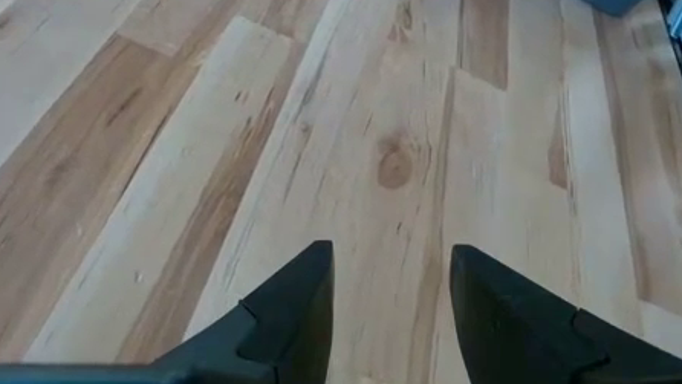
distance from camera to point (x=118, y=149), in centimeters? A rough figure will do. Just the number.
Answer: 21
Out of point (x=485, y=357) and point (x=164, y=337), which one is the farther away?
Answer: point (x=164, y=337)
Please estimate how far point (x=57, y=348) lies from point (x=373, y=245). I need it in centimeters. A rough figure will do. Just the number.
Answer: 13
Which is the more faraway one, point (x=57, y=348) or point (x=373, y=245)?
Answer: point (x=373, y=245)
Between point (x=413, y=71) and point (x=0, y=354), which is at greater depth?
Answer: point (x=413, y=71)
